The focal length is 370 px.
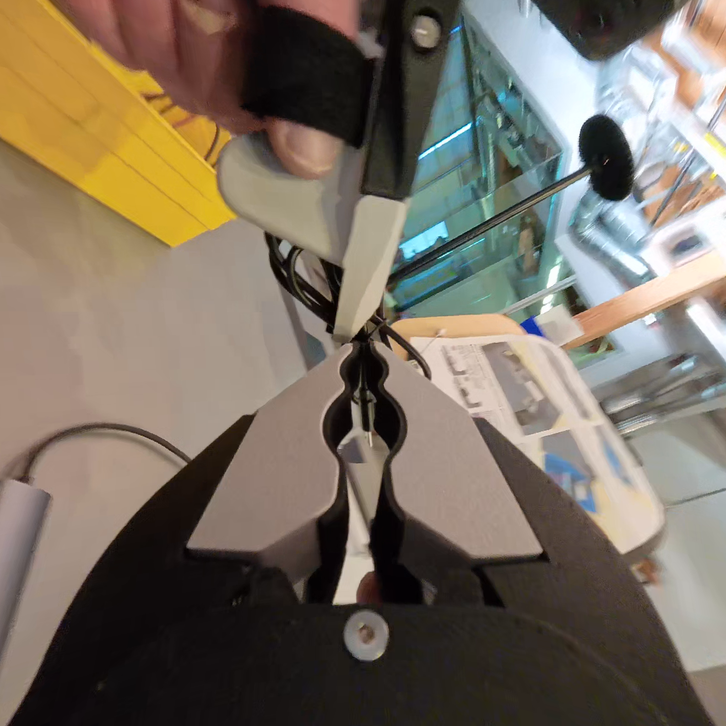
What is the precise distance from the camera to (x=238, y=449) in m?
0.083

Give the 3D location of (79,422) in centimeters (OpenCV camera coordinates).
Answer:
(-17.6, 3.9, 22.9)

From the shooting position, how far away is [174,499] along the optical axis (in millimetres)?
71

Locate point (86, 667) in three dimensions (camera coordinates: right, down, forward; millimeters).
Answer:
(-37, 41, 47)

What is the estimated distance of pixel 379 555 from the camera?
0.276m

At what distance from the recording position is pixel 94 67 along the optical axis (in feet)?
0.831

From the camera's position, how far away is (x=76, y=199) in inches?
12.53

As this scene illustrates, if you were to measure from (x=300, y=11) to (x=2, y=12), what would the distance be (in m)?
0.255

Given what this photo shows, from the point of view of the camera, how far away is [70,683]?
4.6 cm

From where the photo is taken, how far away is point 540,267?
15.813 feet

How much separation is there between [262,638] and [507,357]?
18.74 inches

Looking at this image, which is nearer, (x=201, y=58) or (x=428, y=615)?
(x=428, y=615)

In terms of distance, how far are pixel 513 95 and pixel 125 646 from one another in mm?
5444

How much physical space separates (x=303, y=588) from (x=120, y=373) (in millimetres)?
224

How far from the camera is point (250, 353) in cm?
46.2

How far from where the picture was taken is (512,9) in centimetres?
354.4

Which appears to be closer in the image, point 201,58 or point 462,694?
point 462,694

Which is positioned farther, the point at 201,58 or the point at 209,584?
the point at 201,58

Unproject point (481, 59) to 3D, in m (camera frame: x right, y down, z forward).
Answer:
(1.383, -3.480, 4.491)

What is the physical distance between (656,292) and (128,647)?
3.217 meters
